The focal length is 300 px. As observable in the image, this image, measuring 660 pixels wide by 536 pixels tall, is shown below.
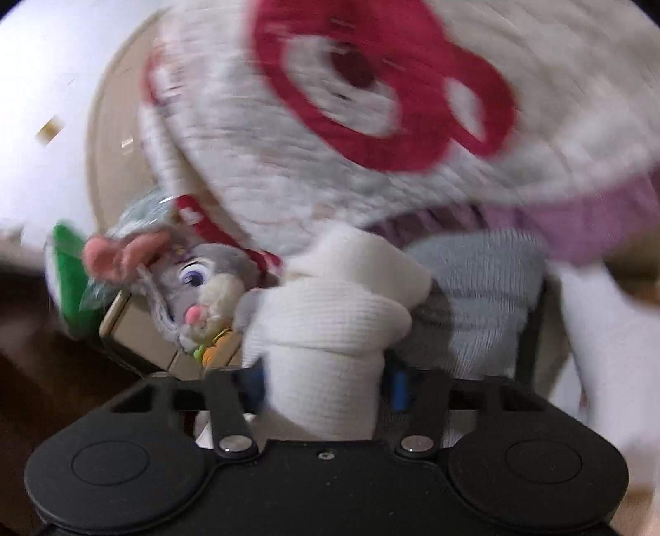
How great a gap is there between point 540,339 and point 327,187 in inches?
11.45

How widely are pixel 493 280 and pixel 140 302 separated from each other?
1.982 ft

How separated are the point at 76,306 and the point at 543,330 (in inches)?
26.78

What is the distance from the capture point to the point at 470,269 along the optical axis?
0.164m

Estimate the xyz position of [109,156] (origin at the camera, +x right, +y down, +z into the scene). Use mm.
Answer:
(-649, -389, 704)

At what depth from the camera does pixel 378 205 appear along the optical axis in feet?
1.124

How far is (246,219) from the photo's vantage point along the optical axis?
1.381ft

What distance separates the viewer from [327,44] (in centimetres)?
20.0

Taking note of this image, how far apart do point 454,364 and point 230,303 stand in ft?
1.238

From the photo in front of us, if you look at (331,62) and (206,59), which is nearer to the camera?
(331,62)

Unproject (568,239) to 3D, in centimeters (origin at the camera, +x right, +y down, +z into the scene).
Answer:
(18.7, -3.5, 18.2)

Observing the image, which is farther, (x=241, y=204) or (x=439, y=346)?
(x=241, y=204)

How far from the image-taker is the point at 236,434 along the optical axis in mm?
61

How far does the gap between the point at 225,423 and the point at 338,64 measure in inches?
10.51

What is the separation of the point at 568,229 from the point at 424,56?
16.5cm

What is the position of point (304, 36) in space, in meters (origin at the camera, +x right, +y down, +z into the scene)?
(-0.018, -0.214, 0.203)

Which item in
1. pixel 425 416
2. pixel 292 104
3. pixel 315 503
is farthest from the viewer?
pixel 292 104

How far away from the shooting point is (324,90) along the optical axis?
0.810 ft

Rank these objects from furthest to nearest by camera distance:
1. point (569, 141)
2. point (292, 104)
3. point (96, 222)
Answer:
point (96, 222) > point (292, 104) > point (569, 141)

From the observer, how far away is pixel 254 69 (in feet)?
0.871

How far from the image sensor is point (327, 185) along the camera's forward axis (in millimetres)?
367

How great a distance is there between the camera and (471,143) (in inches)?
7.83
